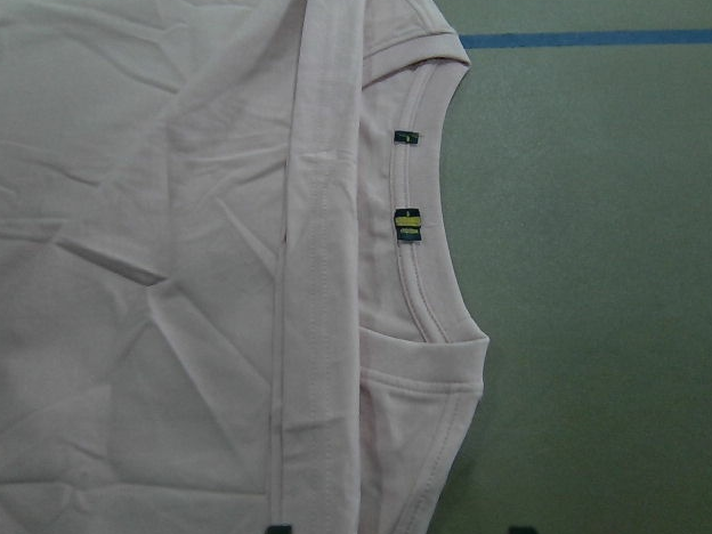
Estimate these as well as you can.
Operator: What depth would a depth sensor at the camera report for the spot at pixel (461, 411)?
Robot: 214 millimetres
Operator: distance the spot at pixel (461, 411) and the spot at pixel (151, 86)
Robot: 234 millimetres
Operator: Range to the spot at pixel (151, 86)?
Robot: 289 millimetres
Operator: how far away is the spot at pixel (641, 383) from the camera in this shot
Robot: 218 millimetres
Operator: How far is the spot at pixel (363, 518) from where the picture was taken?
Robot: 203 millimetres
